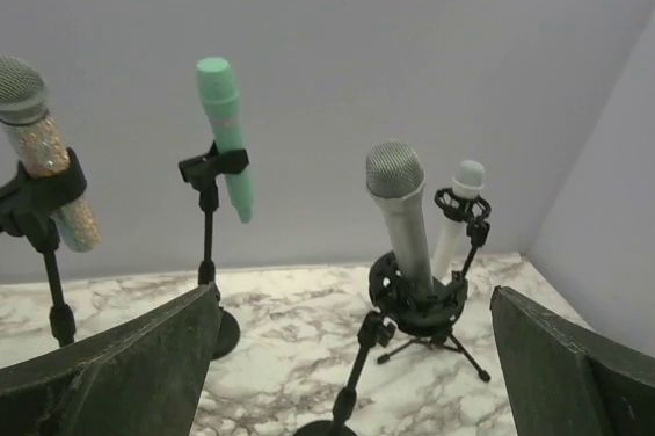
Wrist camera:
Query: Turn this picture through a full turn: is the microphone at (27,122) then on the right or left of it?
Result: Left
Query: Stitching this image onto the right end of a panorama, would the microphone at (27,122) sit nearer the stitch line than the far edge?
Result: Yes
Query: If grasping right here misses the tripod at (29,201), should the retry be further to the right or left in the camera view?
Result: Left
Query: Taking image rows numbered from the top, is the row of the tripod at (29,201) minus the row of the microphone at (27,122) positive or negative?
Result: Positive
Query: If the wrist turned the camera toward the tripod at (29,201), would it be turning left or right?
Result: Left
